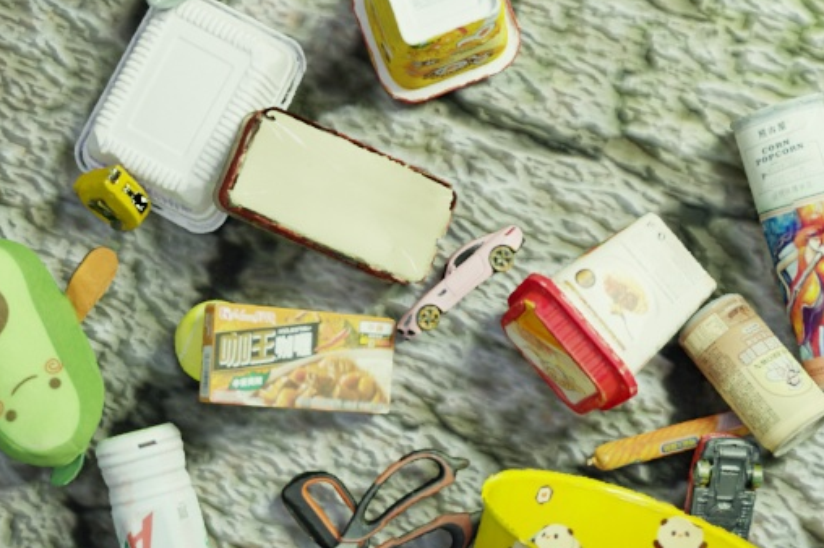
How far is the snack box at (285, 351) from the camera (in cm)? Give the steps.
Edges: (201, 352), (392, 368)
Physical span ≈ 14.7 cm
Span in pixels = √((392 − 201)² + (368 − 352)²) = 192 px
Focal length ≈ 1490 px
Distance from the camera = focal length × physical span / span in pixels = 1490 × 14.7 / 192 = 114.1 cm
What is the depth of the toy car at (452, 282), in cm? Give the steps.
Edges: (394, 330), (521, 230)
Physical span ≈ 12.5 cm
Span in pixels = √((521 − 394)² + (330 − 230)²) = 162 px
Distance from the camera = focal length × physical span / span in pixels = 1490 × 12.5 / 162 = 115.0 cm
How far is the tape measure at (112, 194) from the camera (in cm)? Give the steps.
Edges: (85, 172), (139, 226)
Physical span ≈ 6.0 cm
Span in pixels = √((139 − 85)² + (226 − 172)²) = 76 px
Distance from the camera = focal length × physical span / span in pixels = 1490 × 6.0 / 76 = 117.6 cm
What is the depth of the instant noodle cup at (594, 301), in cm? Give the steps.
Edges: (537, 373), (685, 247)
Physical span ≈ 14.6 cm
Span in pixels = √((685 − 537)² + (373 − 247)²) = 194 px
Distance from the camera = focal length × physical span / span in pixels = 1490 × 14.6 / 194 = 112.1 cm
